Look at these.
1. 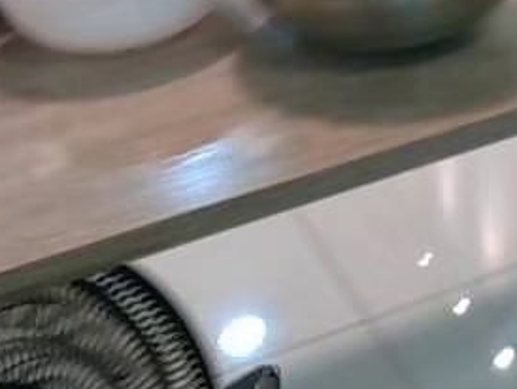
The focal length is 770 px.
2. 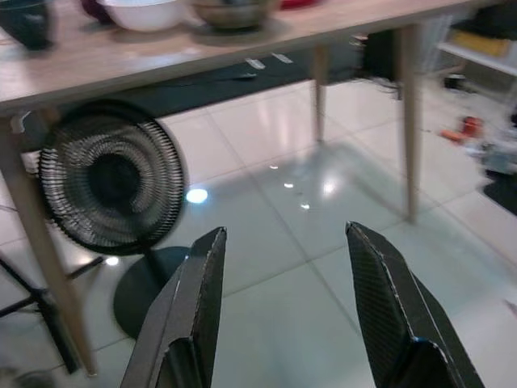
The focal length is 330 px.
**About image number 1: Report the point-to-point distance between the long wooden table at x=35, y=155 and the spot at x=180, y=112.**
around 6.9 cm

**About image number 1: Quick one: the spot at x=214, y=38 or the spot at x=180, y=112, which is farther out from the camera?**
the spot at x=214, y=38

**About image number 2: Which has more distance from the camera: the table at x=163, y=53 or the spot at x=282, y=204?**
the spot at x=282, y=204

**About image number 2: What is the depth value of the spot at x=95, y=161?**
around 62.1 cm

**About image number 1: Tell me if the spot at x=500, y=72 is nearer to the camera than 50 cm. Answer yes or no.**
yes

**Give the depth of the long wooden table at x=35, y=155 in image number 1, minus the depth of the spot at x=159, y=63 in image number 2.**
-7.7 cm

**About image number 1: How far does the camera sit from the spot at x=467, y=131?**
around 33.3 cm

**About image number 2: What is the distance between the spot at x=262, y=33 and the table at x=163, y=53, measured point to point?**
around 16.0 cm

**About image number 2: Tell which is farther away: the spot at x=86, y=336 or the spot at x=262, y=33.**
the spot at x=86, y=336

